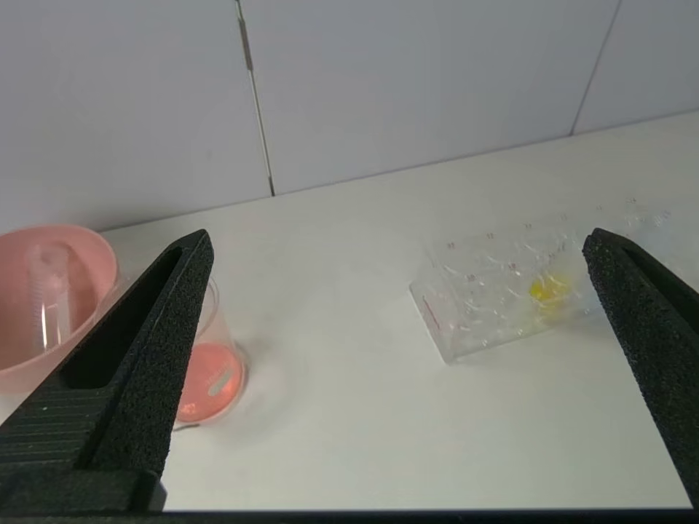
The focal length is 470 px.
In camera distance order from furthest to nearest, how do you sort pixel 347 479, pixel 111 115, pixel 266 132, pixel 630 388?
pixel 266 132
pixel 111 115
pixel 630 388
pixel 347 479

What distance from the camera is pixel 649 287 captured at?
3.65 inches

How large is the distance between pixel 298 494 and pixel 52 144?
14.65 inches

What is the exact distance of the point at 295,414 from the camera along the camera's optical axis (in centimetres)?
37.5

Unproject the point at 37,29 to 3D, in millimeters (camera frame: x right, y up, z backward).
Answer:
(-240, 180, -365)

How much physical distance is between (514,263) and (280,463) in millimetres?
272

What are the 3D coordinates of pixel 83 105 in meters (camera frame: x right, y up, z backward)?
(-0.233, 0.137, -0.416)

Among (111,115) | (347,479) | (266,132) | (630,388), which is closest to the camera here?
(347,479)

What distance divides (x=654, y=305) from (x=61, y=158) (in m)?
0.496

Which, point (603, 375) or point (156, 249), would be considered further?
point (156, 249)

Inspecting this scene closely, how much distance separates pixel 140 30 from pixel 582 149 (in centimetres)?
51.0

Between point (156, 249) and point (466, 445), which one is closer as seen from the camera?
point (466, 445)

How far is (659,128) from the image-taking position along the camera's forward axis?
610 millimetres

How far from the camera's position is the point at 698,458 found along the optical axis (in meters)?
0.076

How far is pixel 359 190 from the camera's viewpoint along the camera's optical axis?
21.57 inches

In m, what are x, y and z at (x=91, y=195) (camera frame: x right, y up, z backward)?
(-0.262, 0.068, -0.482)

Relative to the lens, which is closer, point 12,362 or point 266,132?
point 12,362

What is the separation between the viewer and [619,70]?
1.799 feet

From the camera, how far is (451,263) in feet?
1.495

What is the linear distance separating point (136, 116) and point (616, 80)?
54.2cm

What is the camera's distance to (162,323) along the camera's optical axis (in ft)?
0.292

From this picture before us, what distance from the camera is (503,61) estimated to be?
0.497 metres

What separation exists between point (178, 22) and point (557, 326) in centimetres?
41.7
